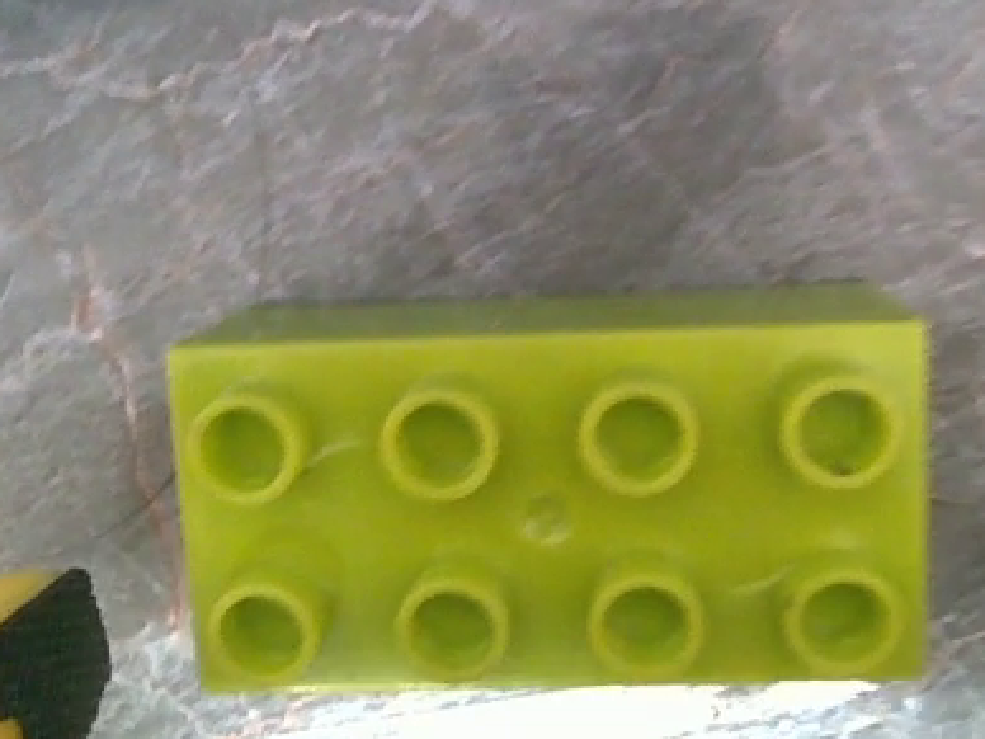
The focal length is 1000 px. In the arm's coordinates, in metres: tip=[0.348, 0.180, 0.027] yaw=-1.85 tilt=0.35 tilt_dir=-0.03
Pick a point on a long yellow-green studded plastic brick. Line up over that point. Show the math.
Long yellow-green studded plastic brick: pixel (597, 488)
Spot straight below the gripper: (580, 619)
Offset right in the picture ≈ 0.003 m
Offset up in the picture ≈ 0.015 m
Picture right, in the arm's axes = (cos(yaw), sin(yaw)) = (cos(-1.85), sin(-1.85)) = (-0.276, -0.961)
Picture up, in the arm's axes = (-sin(yaw), cos(yaw)) = (0.961, -0.276)
Move = offset right × picture right + offset up × picture up = 0.003 × (-0.276, -0.961) + 0.015 × (0.961, -0.276) = (0.014, -0.007) m
Goal = tip + move = (0.348, 0.180) + (0.014, -0.007) = (0.362, 0.173) m
Length of the move = √(0.014² + (-0.007)²) = 0.016 m
Lined up before the move (within 0.02 m)? 0.016 < 0.02, so yes
